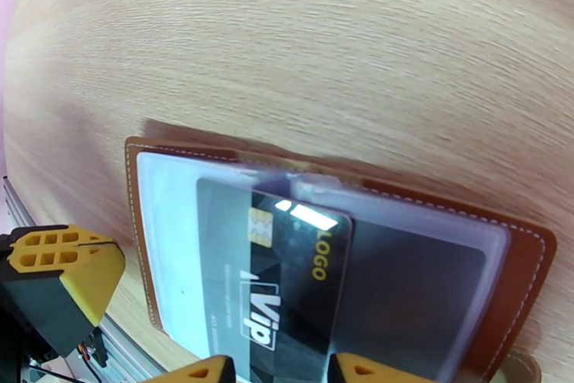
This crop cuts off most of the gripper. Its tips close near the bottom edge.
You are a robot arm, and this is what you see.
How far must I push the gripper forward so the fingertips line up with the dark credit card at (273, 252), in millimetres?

~23 millimetres

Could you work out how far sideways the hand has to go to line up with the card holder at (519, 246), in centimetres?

right by 5.8 centimetres

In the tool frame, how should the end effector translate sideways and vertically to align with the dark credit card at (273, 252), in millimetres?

left by 4 millimetres / up by 28 millimetres

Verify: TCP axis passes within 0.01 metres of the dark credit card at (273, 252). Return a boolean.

false

